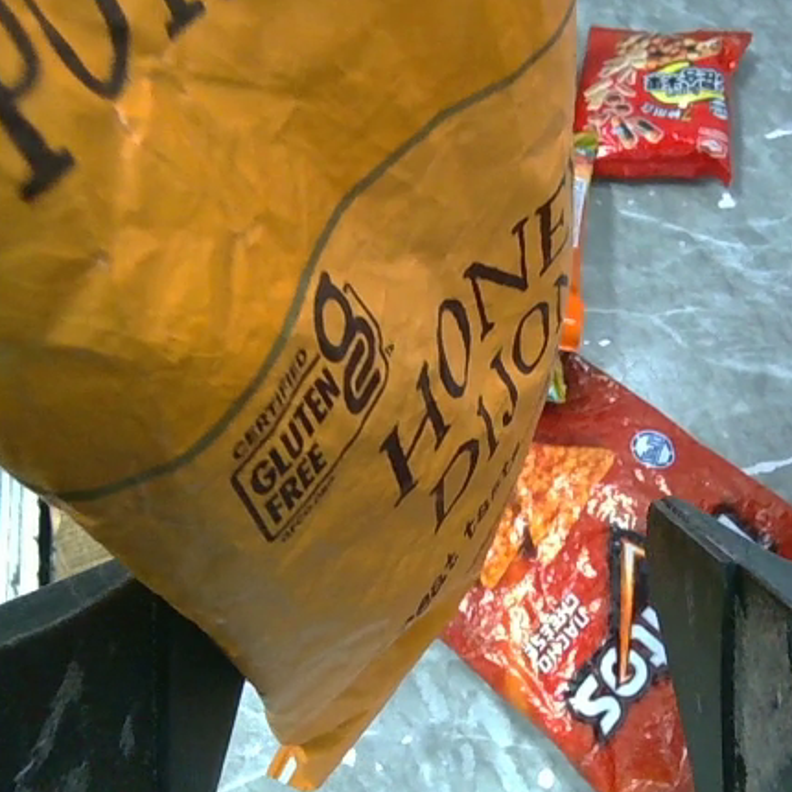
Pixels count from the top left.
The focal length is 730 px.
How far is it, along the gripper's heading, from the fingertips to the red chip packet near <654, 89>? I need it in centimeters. The remaining forward travel before the fingers are even with the red chip packet near <654, 89> is 39.5 cm.
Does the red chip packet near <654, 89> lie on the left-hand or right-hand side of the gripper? For alignment with the red chip packet near <654, 89>, the direction of travel is right.
